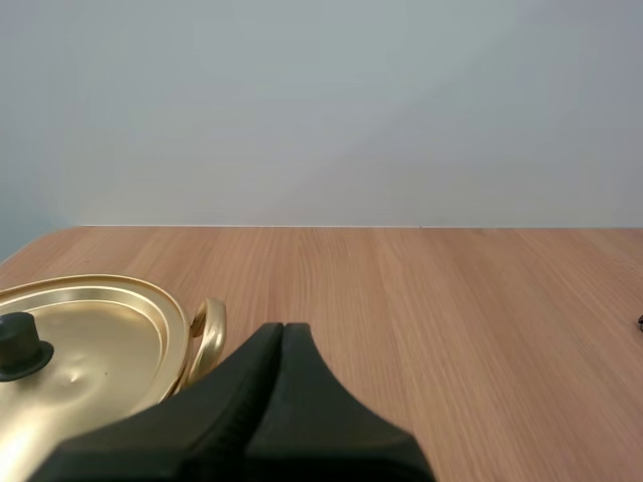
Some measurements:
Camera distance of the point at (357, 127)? Roughly 17.3 inches
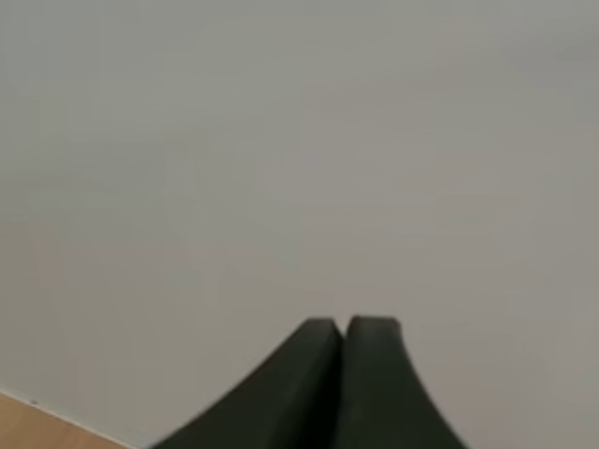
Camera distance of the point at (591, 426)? Roughly 12.4 inches
